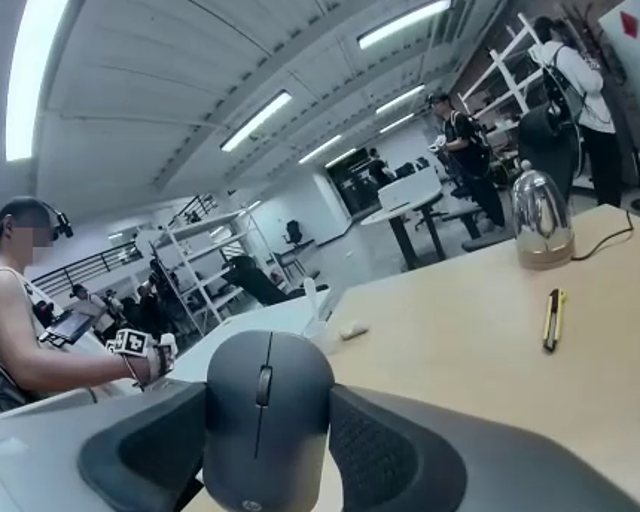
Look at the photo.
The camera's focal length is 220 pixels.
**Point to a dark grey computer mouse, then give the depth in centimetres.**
(x=267, y=416), 8 cm

